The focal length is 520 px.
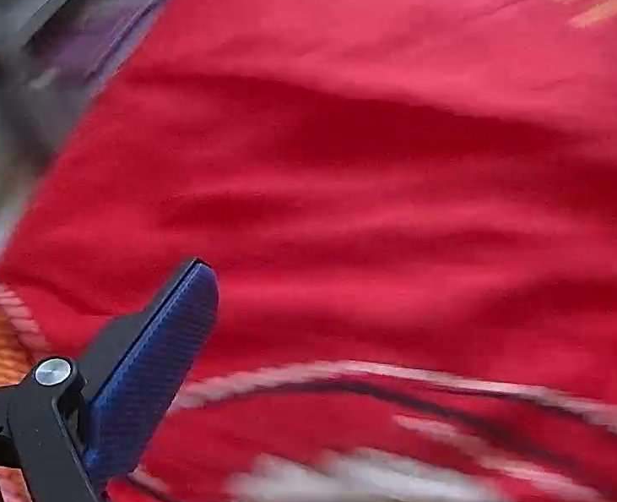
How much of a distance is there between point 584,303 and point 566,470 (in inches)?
2.30

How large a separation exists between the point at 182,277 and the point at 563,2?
0.858 feet

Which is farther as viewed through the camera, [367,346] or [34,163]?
[34,163]

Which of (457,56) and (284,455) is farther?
(457,56)

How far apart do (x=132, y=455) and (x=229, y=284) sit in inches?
4.31

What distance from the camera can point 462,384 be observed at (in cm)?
15.4

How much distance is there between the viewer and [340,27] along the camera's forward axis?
25.4cm

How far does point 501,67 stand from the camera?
0.220m

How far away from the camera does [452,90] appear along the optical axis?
212 mm

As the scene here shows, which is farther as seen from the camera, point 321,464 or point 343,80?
point 343,80

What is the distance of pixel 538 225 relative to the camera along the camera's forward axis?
0.574 ft

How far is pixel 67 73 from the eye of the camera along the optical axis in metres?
0.716

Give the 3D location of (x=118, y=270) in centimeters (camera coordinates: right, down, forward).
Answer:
(-7.6, 1.1, 20.0)

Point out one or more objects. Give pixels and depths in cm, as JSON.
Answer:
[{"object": "red patterned cloth", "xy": [388, 126], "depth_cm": 21.0}]

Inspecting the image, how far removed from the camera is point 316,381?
164 mm

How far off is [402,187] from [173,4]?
0.207m

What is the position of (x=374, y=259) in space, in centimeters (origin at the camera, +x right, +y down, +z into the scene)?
(2.3, 0.3, 18.3)

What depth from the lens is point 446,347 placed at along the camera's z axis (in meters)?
0.162
